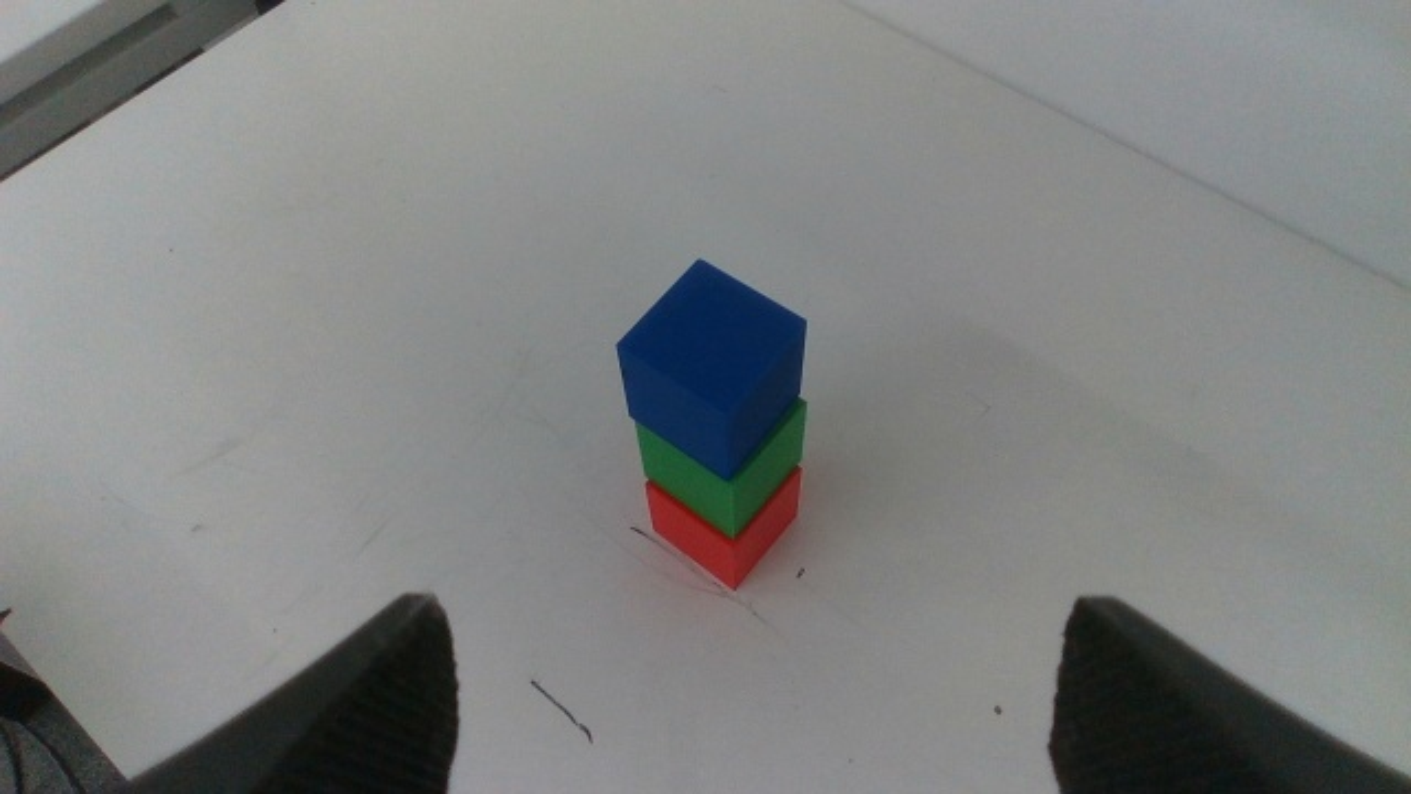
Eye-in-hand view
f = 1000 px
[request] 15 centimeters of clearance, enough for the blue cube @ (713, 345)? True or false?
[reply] true
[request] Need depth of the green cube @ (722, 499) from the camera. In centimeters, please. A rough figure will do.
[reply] 39 centimeters, roughly.
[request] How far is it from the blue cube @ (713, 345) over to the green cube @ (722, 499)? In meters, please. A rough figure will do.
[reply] Just about 0.07 meters.
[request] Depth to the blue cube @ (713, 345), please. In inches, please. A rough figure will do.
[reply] 14 inches or so.
